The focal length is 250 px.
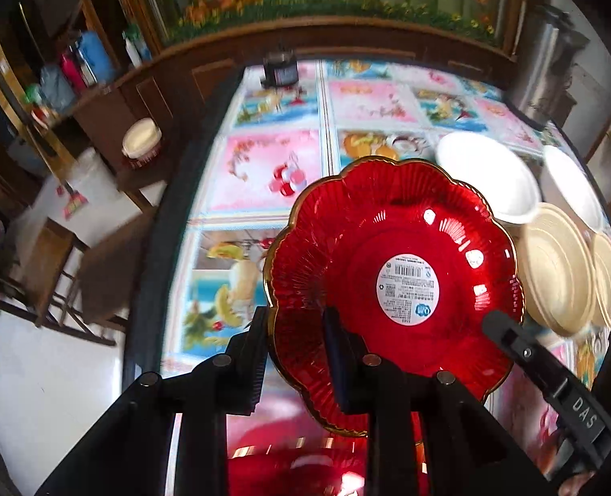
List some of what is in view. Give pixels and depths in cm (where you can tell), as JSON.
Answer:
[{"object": "ribbed cream plastic bowl", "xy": [558, 267]}, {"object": "scalloped red glass plate", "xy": [393, 275]}, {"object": "picture-printed tablecloth", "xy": [268, 175], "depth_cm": 27.0}, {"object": "round white foam bowl", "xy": [485, 175], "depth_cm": 22.4}]

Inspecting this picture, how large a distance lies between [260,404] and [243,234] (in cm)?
15.6

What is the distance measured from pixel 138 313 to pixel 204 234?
0.110 m

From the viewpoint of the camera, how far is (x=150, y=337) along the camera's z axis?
19.4 centimetres

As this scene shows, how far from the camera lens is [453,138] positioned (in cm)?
22.4

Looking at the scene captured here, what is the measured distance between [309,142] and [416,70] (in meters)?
0.350

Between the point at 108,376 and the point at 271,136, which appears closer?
the point at 271,136

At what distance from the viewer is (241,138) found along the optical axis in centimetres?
30.7

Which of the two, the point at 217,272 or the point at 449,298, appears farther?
the point at 217,272

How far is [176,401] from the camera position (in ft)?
0.198

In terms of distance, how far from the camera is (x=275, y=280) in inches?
4.99

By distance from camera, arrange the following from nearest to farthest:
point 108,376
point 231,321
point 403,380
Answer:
point 403,380 → point 231,321 → point 108,376

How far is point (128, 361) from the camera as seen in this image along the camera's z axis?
18.2 centimetres

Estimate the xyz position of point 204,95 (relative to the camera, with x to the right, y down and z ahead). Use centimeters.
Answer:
(-51.7, -79.7, 103.5)

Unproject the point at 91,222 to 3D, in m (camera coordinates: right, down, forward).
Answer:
(-1.545, -0.188, 1.287)

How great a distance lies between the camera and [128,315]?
20.8 cm

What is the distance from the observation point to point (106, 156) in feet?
3.578
